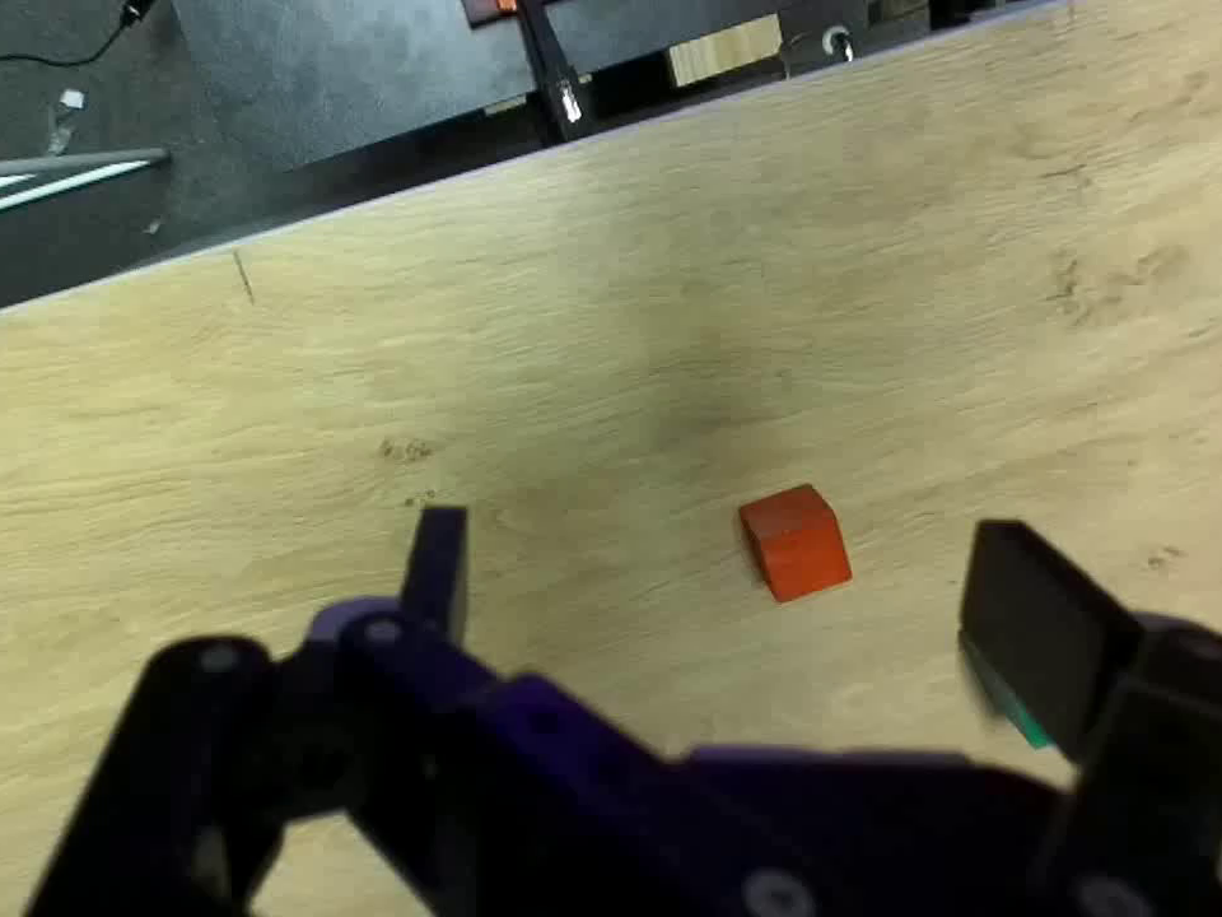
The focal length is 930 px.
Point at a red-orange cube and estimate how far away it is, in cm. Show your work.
Position in the image: (791, 524)
Edge pixels: (780, 493), (813, 591)
Size in pixels = √((813 − 780)² + (591 − 493)²) = 103 px
Actual size ≈ 5.1 cm
Distance from the camera = focal length × actual size ÷ size in pixels = 930 × 5.1 ÷ 103 = 46.0 cm
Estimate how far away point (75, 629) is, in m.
0.487
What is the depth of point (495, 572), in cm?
48.4
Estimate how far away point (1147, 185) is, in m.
0.437
